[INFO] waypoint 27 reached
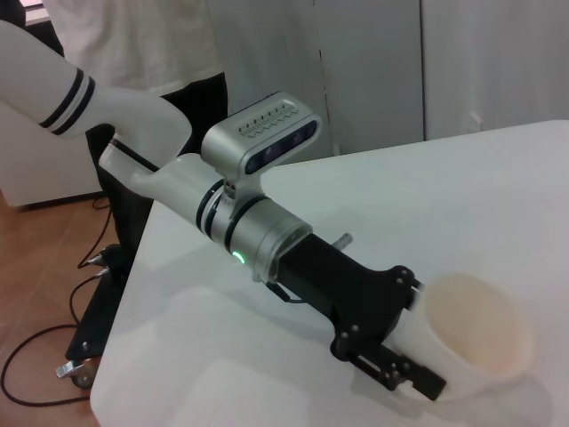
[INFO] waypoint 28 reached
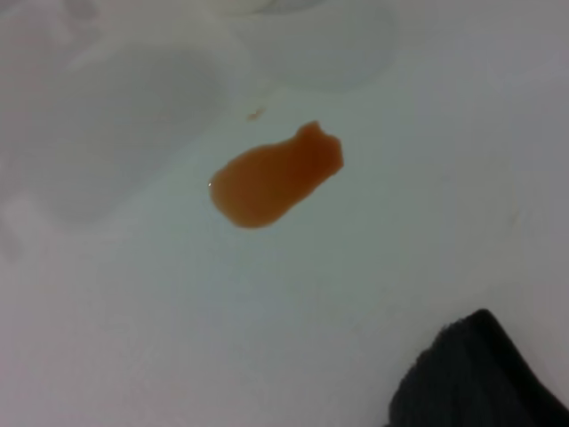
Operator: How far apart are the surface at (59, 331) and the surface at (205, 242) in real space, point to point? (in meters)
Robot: Measured point to point, the surface at (59, 331) and the surface at (205, 242) are 0.07 m apart.
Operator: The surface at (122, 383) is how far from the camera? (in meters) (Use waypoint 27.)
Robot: The surface at (122, 383) lies at roughly 0.45 m from the camera.
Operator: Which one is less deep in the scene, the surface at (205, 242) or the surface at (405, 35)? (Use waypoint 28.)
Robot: Depth-wise, of the surface at (205, 242) and the surface at (405, 35), the nearer is the surface at (205, 242).
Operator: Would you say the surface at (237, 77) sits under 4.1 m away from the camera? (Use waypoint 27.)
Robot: yes
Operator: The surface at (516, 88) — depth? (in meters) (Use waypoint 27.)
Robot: The surface at (516, 88) sits 1.24 m from the camera.
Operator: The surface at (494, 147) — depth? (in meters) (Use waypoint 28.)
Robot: The surface at (494, 147) sits 0.26 m from the camera.
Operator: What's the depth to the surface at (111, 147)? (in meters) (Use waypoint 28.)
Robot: The estimated depth of the surface at (111, 147) from the camera is 0.27 m.
